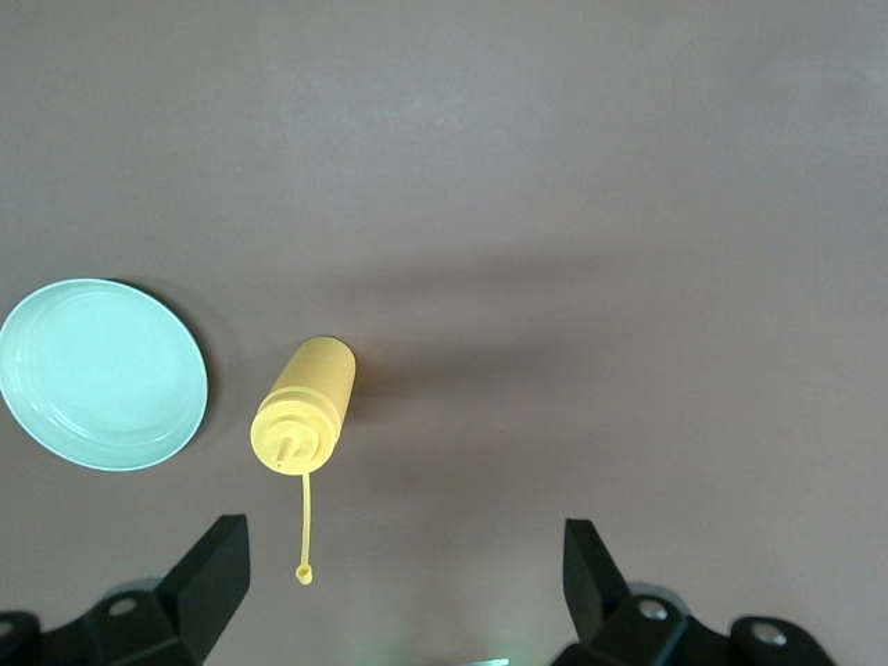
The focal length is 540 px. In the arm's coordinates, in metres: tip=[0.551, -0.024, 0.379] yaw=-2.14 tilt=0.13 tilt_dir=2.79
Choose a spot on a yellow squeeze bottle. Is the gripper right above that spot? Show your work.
Yellow squeeze bottle: at (307, 407)
Spot straight below the gripper: (421, 302)
Gap right in the image ≈ -0.082 m
Gap up in the image ≈ -0.045 m
Image right, in the arm's axes = (cos(yaw), sin(yaw)) = (cos(-2.14), sin(-2.14)) = (-0.539, -0.842)
Image up, in the arm's axes = (-sin(yaw), cos(yaw)) = (0.842, -0.539)
Move = gap right × image right + gap up × image up = -0.082 × (-0.539, -0.842) + (-0.045) × (0.842, -0.539) = (0.006, 0.093) m
New position = tip + move = (0.551, -0.024) + (0.006, 0.093) = (0.557, 0.069) m
Length of the move = √(0.006² + 0.093²) = 0.093 m
Lined up (within 0.02 m)? 0.093 ≥ 0.02, so no
